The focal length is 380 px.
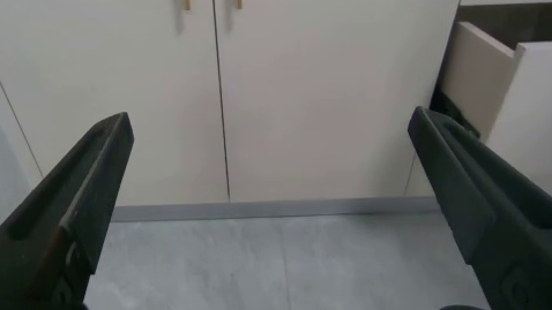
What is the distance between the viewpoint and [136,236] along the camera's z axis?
964 mm

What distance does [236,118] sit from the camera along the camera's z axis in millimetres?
752

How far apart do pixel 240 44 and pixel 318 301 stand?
596 millimetres

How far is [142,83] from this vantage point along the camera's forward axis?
684mm

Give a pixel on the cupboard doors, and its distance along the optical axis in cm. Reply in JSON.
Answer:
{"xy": [340, 54], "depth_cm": 68.3}

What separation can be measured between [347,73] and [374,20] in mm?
106

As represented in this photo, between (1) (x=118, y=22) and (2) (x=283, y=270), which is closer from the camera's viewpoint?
(1) (x=118, y=22)

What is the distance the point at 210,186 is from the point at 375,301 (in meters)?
0.459

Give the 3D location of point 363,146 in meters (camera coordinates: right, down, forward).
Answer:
(0.189, -0.019, 0.830)

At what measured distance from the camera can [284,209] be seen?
1.013m

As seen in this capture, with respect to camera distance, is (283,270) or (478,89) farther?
(283,270)

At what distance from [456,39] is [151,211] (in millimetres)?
790

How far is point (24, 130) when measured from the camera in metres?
0.729

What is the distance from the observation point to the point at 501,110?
609 mm

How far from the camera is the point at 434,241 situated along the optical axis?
0.988 meters

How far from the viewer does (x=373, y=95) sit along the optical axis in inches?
29.39

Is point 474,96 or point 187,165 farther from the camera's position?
point 187,165

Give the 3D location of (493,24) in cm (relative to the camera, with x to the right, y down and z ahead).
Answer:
(39.7, -23.9, 69.9)
